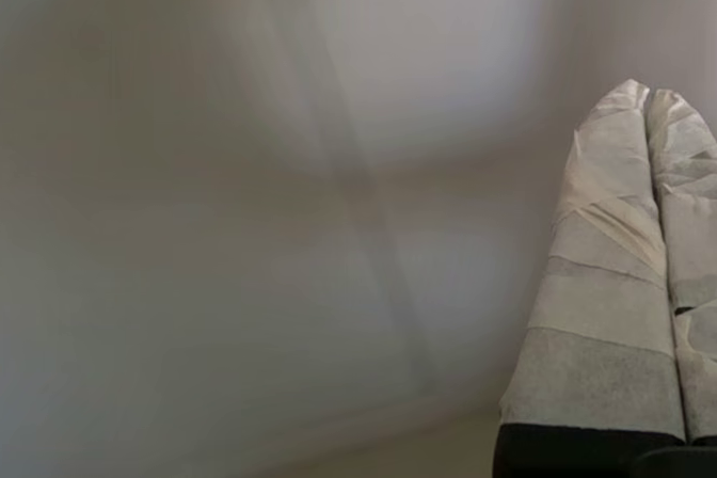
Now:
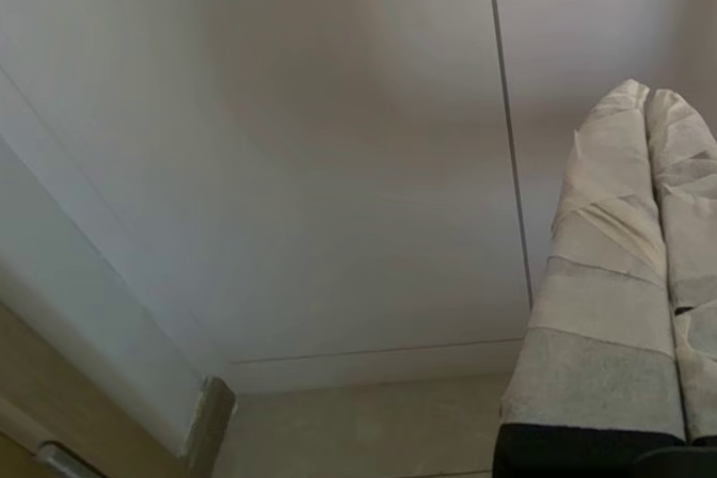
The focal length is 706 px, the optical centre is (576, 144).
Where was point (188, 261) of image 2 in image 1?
out of view
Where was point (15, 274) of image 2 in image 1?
out of view
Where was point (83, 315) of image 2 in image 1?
out of view
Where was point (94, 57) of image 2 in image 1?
out of view
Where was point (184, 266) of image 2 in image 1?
out of view
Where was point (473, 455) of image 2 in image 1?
out of view
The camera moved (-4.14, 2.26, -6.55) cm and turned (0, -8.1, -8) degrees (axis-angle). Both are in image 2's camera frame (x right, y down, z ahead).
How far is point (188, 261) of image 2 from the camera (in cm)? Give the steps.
Match in image 1: out of view, so can't triangulate
Depth ≈ 83.3 cm
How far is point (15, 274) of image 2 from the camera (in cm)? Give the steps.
Match in image 1: out of view, so can't triangulate
Depth ≈ 67.8 cm
